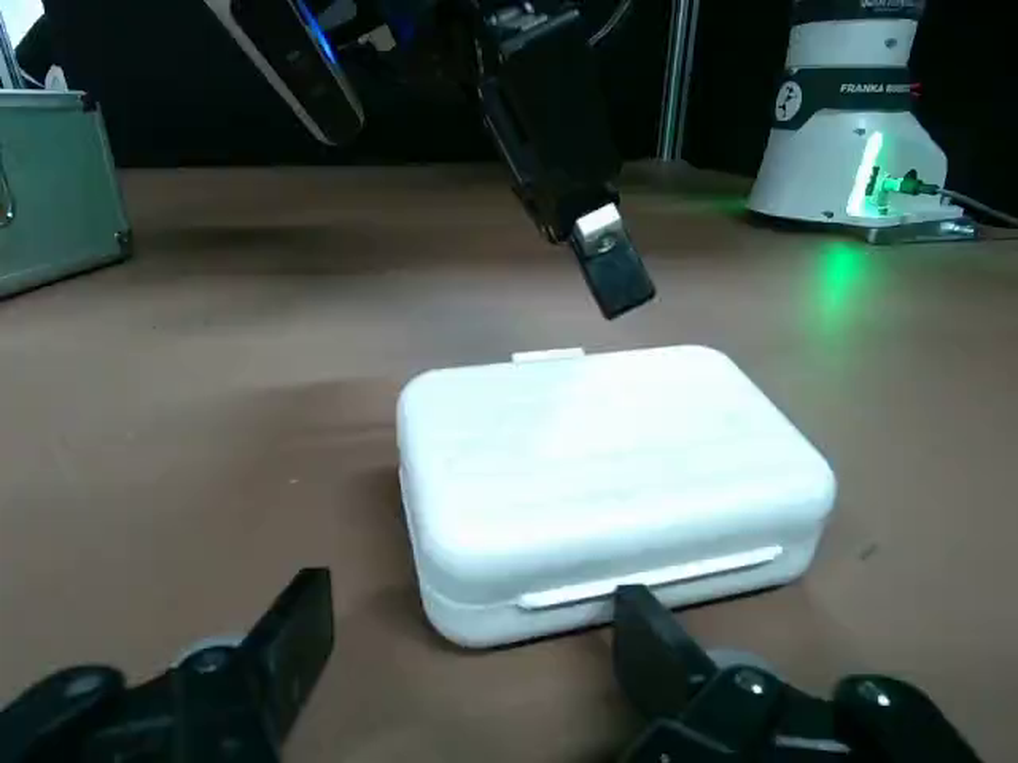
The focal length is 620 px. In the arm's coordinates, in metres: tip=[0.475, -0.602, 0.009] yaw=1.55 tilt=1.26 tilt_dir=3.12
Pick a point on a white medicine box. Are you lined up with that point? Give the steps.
White medicine box: pixel (605, 477)
Where the gripper would land if lowered straight down: (479, 590)
Gap right in the picture: about 0.031 m
Gap up in the picture: about 0.006 m
Picture right, in the arm's axes = (cos(yaw), sin(yaw)) = (cos(1.55), sin(1.55)) = (0.021, 1.000)
Picture up, in the arm's axes = (-sin(yaw), cos(yaw)) = (-1.000, 0.021)
Move = gap right * picture right + gap up * picture up = 0.031 * (0.021, 1.000) + 0.006 * (-1.000, 0.021) = (-0.005, 0.031) m
Target = tip + move = (0.475, -0.602) + (-0.005, 0.031) = (0.470, -0.571) m
Length of the move = sqrt((-0.005)^2 + 0.031^2) = 0.031 m
Lined up (within 0.02 m)? 0.031 >= 0.02, so no
